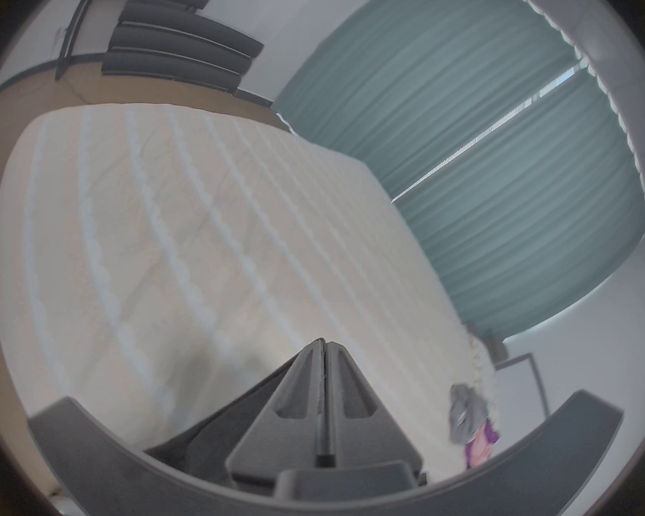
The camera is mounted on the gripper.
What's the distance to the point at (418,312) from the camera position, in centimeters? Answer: around 58.2 cm
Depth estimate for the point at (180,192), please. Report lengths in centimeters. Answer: around 20.6 cm
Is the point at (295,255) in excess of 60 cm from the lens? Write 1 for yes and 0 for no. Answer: 0
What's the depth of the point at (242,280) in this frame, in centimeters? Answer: around 22.1 cm
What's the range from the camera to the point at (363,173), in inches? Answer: around 40.6 in
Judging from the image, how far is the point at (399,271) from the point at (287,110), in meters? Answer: around 2.083 m
